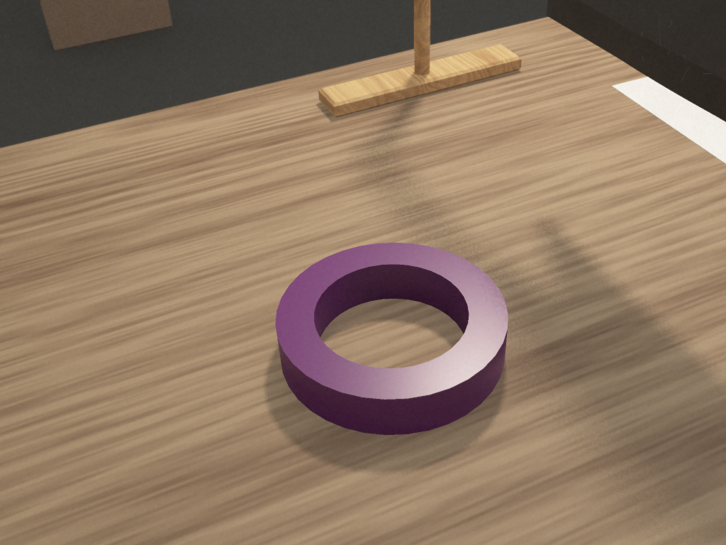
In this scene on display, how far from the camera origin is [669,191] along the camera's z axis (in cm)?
52.2

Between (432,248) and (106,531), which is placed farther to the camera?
(432,248)

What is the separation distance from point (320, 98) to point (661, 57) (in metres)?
0.281

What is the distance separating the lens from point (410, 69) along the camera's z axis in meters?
0.644

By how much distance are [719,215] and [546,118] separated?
0.150m

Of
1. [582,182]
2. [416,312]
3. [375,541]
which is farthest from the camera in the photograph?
[582,182]

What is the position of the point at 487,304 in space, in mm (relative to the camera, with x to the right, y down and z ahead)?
(61, 16, 412)

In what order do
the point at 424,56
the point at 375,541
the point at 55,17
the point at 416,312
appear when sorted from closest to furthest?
the point at 375,541, the point at 416,312, the point at 424,56, the point at 55,17

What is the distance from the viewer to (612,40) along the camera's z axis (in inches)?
17.51

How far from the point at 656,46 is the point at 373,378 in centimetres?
21.6

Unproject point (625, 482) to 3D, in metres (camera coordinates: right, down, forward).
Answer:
(0.112, 0.089, 0.356)

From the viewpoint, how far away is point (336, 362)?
1.264 feet

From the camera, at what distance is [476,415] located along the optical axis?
0.388 metres

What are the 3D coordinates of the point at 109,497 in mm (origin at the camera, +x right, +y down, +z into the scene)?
(-110, 97, 362)

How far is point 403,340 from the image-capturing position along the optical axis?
429 millimetres

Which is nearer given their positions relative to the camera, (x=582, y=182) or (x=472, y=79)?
(x=582, y=182)

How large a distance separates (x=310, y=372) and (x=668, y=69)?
22.9 cm

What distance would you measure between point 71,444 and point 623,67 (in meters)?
0.497

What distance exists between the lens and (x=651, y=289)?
45.2cm

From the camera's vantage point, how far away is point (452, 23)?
2.908 m

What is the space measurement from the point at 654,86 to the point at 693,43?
283 millimetres

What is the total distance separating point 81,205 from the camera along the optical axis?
0.539 meters

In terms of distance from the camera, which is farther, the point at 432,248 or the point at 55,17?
the point at 55,17
